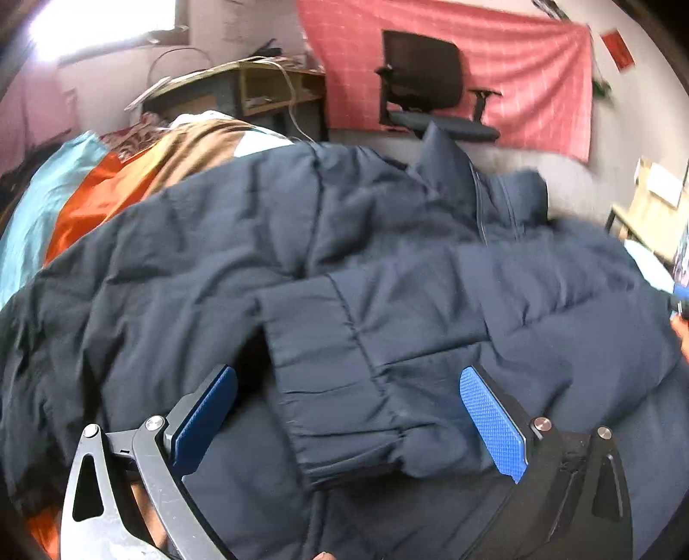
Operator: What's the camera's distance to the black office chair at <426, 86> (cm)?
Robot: around 100.7 centimetres
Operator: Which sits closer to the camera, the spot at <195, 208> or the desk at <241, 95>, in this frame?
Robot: the spot at <195, 208>
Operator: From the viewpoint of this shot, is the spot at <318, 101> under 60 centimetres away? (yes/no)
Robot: no
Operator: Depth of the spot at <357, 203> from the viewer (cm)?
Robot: around 17.9 centimetres
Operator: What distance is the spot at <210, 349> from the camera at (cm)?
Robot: around 11.3 centimetres
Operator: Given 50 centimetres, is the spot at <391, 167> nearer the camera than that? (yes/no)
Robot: yes
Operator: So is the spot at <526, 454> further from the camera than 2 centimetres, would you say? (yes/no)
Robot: yes
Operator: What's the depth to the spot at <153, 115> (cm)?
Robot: around 42.0 centimetres
